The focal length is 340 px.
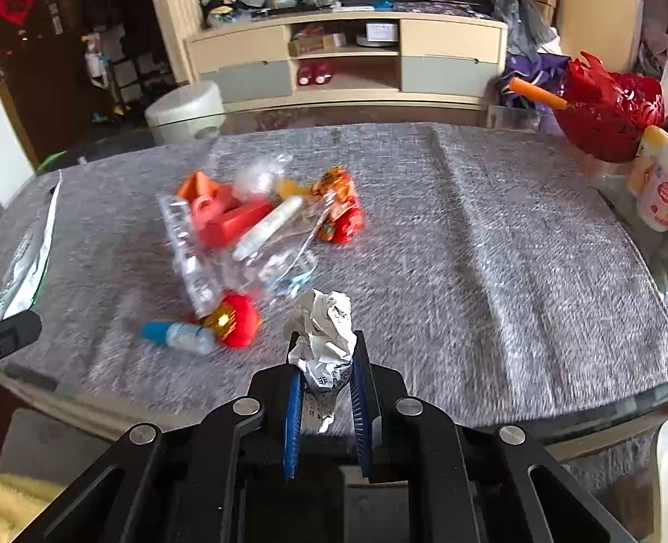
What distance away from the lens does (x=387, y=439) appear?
0.074m

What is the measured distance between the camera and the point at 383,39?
1.225 meters

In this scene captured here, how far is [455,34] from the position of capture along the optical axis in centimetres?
112.6

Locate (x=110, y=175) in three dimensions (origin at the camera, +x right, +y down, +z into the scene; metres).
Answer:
(-0.354, -0.150, 0.436)

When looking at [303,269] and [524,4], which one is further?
[524,4]

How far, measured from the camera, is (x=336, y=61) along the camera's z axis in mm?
1469

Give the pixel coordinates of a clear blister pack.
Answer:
(190,257)

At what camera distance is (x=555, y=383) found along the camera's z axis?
18.5cm

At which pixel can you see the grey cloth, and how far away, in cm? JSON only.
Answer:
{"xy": [488, 240], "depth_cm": 27.9}

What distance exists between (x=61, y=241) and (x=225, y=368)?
1.064 feet

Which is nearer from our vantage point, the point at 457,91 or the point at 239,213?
the point at 239,213

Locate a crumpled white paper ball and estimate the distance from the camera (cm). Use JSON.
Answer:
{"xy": [324, 328], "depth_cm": 10.1}

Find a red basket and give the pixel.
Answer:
[608,114]

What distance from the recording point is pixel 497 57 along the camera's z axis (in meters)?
1.174

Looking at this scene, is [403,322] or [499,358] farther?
[403,322]

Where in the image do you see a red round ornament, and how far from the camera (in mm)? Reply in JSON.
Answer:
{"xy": [241, 319], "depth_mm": 216}

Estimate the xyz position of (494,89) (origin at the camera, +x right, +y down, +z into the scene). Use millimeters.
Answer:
(763, -841, 1290)

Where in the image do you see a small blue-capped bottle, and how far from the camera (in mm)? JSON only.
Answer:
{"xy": [175, 332], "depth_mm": 218}

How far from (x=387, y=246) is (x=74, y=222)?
41.2cm

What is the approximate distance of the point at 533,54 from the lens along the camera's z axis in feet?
3.831

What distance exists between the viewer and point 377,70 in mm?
1489

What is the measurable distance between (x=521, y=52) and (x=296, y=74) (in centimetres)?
112.1

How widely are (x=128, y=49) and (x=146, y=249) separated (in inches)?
82.09
